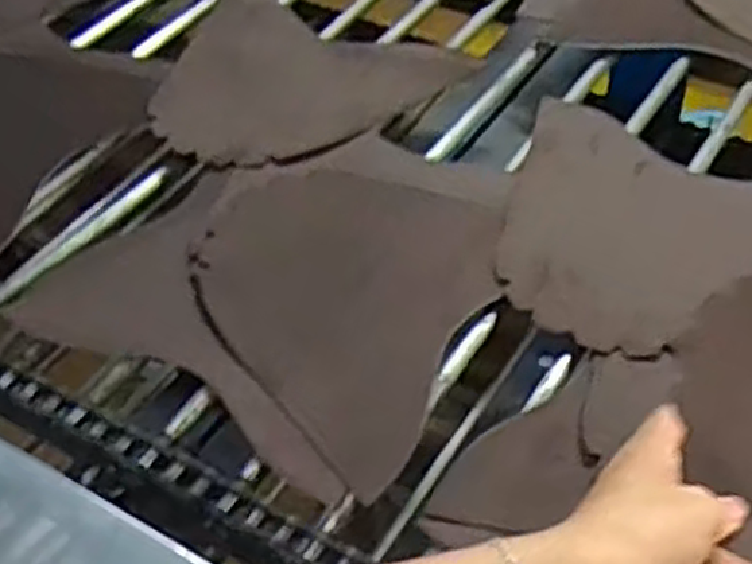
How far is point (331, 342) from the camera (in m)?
0.654
